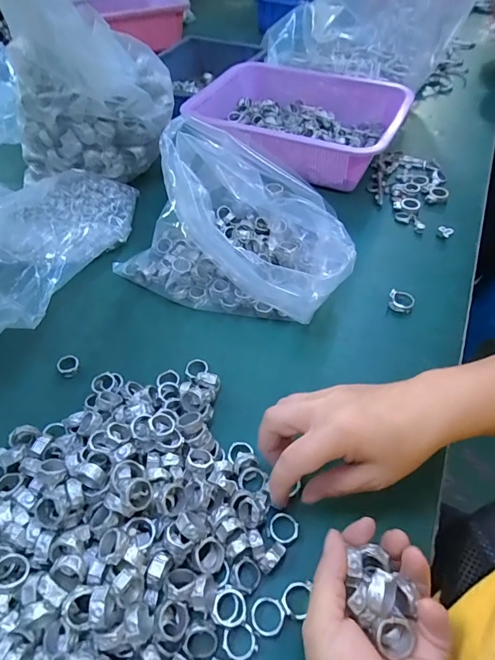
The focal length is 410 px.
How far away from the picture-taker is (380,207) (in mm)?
567

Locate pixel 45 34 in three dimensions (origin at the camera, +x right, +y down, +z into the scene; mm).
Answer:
(-203, -296, 413)

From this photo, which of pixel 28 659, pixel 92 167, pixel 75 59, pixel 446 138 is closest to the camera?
pixel 28 659

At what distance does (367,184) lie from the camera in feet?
1.959

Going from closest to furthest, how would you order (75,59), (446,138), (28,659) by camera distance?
(28,659) < (75,59) < (446,138)

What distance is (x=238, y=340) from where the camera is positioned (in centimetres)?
43.5

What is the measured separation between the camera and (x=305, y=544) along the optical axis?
1.012ft

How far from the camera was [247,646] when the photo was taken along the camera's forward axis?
0.877ft

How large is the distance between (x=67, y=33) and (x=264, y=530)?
1.583 feet

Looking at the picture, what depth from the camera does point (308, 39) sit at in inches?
28.99

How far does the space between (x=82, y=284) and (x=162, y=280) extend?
0.101m

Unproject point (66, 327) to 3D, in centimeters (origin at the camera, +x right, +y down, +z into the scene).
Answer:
(-19.8, -0.3, 45.2)

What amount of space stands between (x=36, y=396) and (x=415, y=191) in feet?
1.778

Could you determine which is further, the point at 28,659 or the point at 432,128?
the point at 432,128

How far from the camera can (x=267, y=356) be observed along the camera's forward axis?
426 mm

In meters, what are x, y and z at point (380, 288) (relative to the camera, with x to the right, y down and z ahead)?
(0.151, -0.047, 0.467)

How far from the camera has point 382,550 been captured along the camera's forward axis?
260 millimetres

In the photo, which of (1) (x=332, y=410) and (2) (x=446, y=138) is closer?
(1) (x=332, y=410)

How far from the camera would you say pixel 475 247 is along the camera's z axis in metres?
0.513

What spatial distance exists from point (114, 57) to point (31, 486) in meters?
0.510

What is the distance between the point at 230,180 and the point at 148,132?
0.495 ft

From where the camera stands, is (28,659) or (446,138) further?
(446,138)

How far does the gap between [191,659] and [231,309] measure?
0.303 metres
